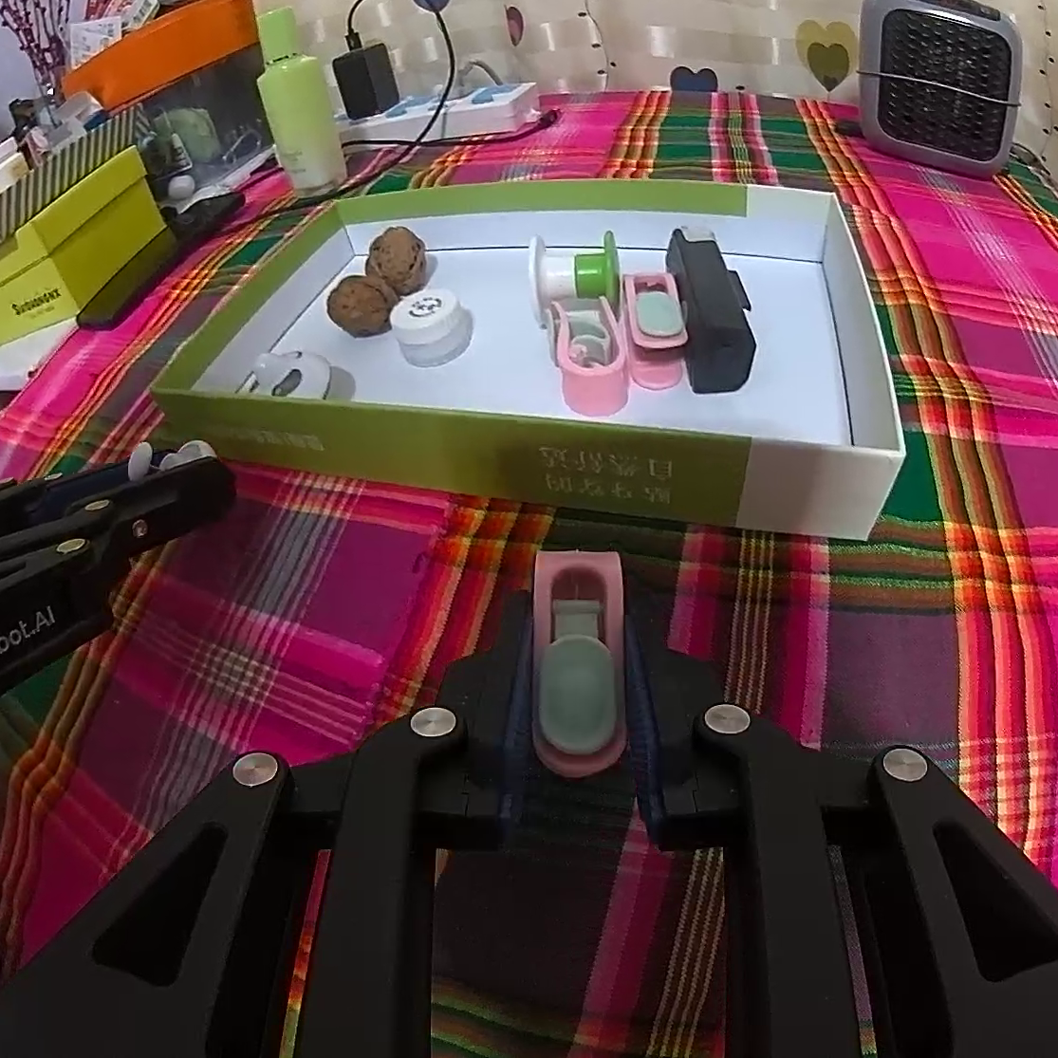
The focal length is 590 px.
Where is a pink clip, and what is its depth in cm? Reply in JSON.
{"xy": [593, 362], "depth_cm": 18.1}
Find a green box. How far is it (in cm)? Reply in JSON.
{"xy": [804, 448], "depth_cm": 12.1}
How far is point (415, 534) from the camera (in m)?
0.16
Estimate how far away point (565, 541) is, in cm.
15.5
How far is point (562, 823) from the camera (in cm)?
10.8
